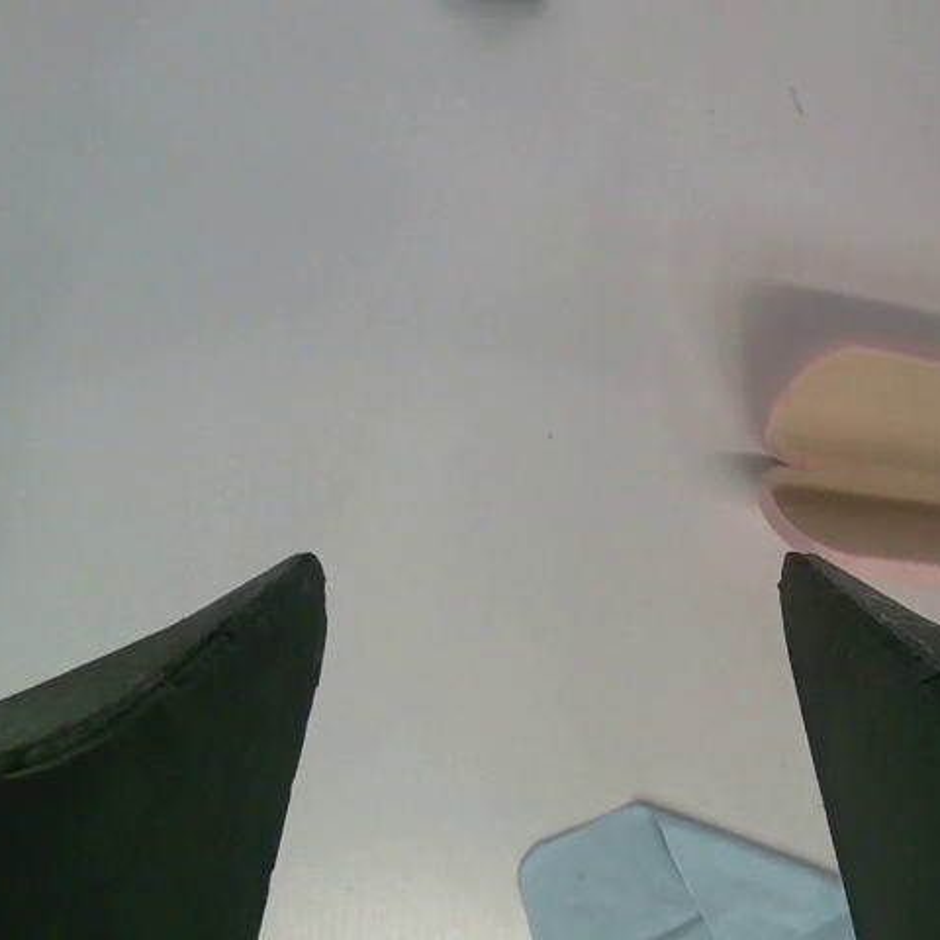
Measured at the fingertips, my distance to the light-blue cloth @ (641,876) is 215 mm.
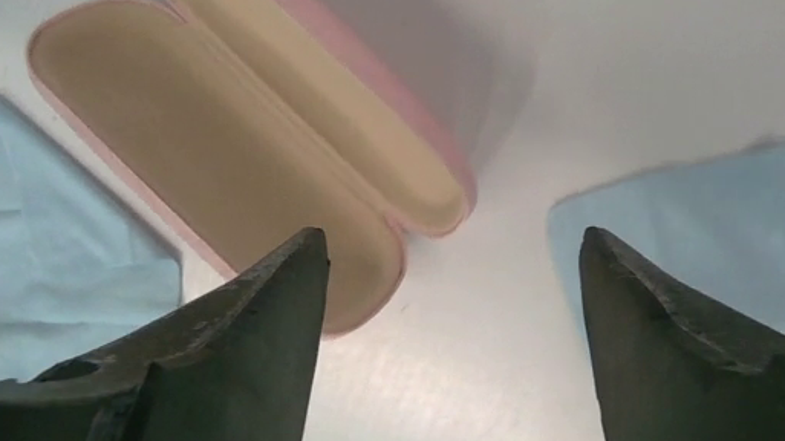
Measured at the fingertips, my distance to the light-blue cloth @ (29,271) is 228 mm.
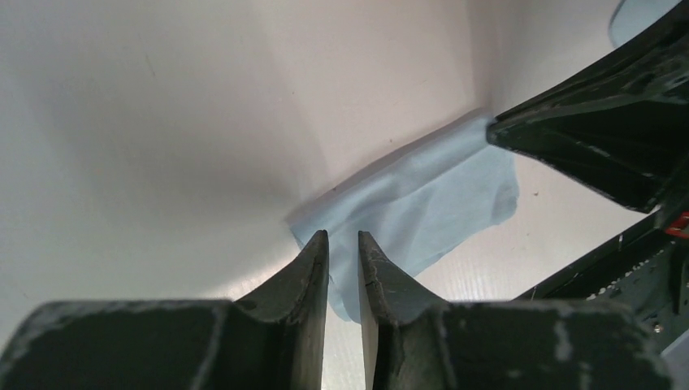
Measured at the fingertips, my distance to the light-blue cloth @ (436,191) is 70 mm.
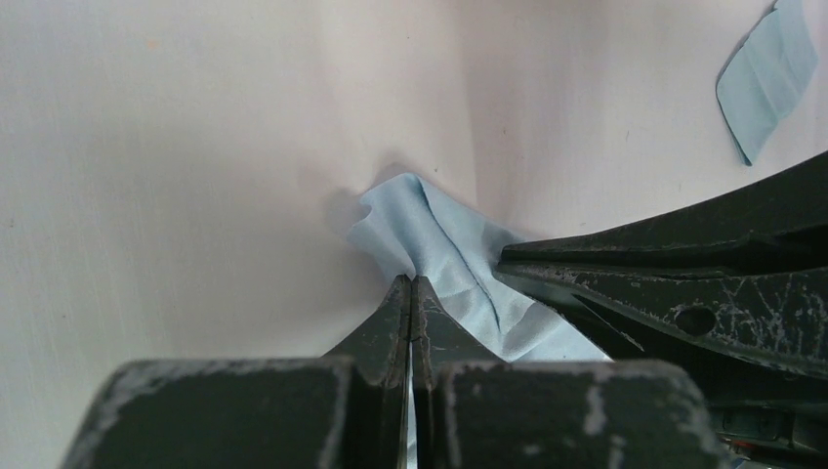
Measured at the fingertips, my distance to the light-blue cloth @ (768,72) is 313 mm.
